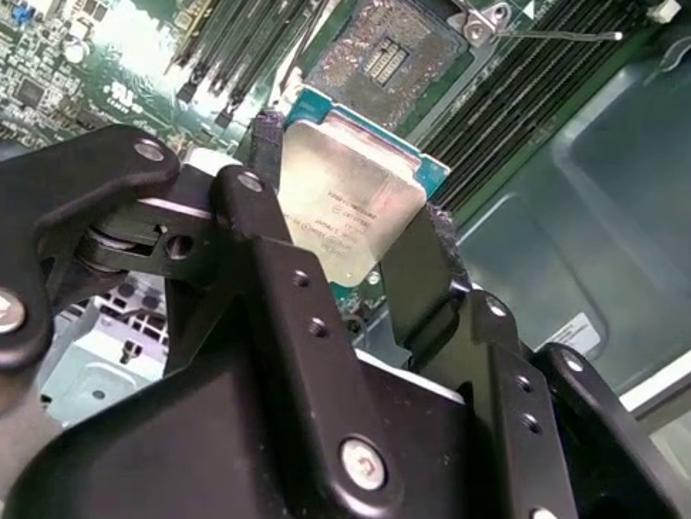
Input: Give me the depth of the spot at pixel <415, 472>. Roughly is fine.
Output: Approximately 0.08 m.
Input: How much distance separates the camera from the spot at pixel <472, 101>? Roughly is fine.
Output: Approximately 0.27 m.
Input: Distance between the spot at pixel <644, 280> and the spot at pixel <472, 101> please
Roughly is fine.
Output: Approximately 0.12 m.
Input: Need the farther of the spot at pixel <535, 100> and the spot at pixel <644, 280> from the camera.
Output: The spot at pixel <535, 100>.
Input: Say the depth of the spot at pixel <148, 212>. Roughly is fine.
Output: Approximately 0.10 m.
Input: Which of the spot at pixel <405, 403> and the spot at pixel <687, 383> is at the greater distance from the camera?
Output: The spot at pixel <687, 383>.
